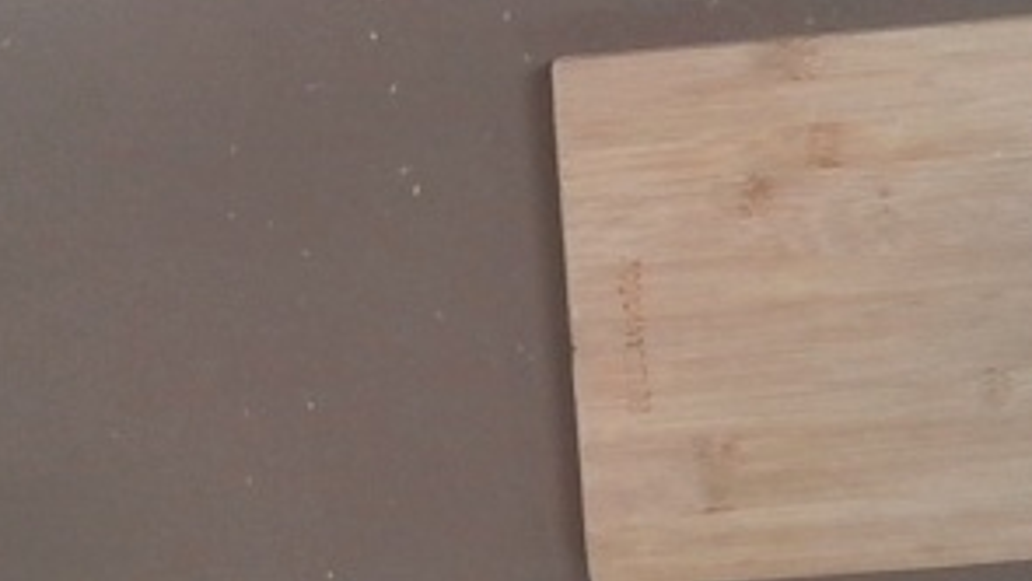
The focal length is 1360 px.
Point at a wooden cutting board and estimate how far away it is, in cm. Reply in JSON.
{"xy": [844, 299], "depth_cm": 57.5}
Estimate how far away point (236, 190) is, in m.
0.590
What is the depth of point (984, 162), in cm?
56.1
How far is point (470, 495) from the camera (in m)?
0.612
